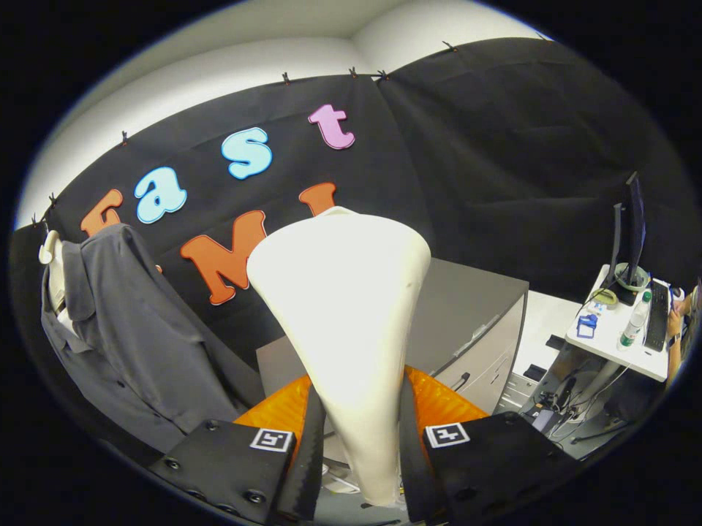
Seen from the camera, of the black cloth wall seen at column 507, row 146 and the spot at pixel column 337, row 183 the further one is the spot at pixel column 337, row 183.
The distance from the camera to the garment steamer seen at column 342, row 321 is 9.8 cm.
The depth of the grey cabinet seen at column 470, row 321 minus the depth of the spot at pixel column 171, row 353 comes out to 10.2 cm.
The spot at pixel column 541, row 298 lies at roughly 91.4 cm from the camera.
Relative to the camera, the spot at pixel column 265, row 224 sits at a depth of 98.5 cm.
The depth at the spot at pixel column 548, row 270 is 85.2 cm.
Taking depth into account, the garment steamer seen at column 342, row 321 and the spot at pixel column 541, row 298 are 127.0 cm apart.
